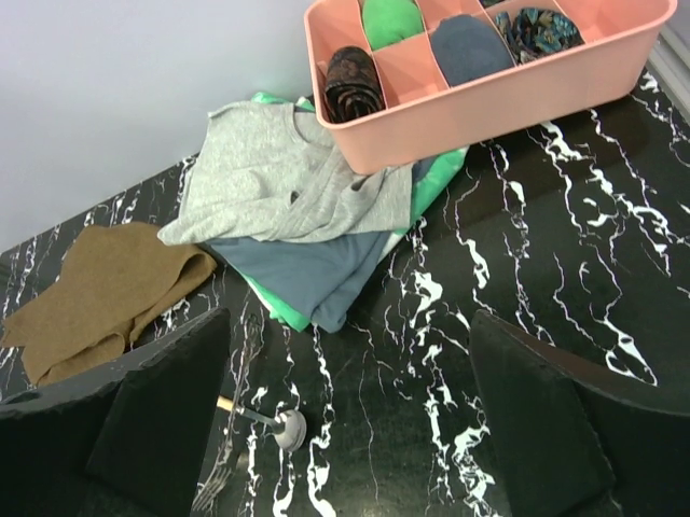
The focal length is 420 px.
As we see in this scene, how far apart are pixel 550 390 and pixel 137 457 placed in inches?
3.42

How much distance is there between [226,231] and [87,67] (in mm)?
297

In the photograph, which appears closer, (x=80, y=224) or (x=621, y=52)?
(x=621, y=52)

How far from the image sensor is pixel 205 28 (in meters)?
0.515

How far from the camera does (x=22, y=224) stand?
0.790m

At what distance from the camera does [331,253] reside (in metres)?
0.432

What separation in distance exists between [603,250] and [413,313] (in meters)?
0.172

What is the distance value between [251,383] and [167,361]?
376mm

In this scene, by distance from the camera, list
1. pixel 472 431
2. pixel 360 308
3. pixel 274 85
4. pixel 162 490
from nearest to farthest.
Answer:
pixel 162 490
pixel 472 431
pixel 360 308
pixel 274 85

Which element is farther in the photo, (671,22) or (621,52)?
(671,22)

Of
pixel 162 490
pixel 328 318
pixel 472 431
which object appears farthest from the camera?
pixel 328 318

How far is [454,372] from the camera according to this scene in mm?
367

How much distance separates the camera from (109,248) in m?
0.607

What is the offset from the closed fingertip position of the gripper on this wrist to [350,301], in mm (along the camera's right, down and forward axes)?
(3, 18, 264)

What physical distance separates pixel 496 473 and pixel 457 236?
0.212m

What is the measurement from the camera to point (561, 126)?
1.371ft

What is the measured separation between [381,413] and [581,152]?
0.308m

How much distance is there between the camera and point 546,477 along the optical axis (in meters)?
0.090

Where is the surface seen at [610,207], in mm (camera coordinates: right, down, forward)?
(228, -49, 365)

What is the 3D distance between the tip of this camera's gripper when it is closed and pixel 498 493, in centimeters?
25.5

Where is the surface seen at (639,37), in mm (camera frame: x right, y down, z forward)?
(233, -182, 335)

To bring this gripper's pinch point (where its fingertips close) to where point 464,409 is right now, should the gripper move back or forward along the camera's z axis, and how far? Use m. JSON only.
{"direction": "forward", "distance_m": 0.202}

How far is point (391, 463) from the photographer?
1.178 ft

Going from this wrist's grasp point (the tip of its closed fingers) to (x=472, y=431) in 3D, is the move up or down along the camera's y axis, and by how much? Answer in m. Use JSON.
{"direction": "down", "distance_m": 0.117}

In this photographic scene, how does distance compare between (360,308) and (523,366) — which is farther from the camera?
(360,308)

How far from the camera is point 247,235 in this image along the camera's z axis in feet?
1.540

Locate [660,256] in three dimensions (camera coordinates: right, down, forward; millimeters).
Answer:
(248, -5, 332)
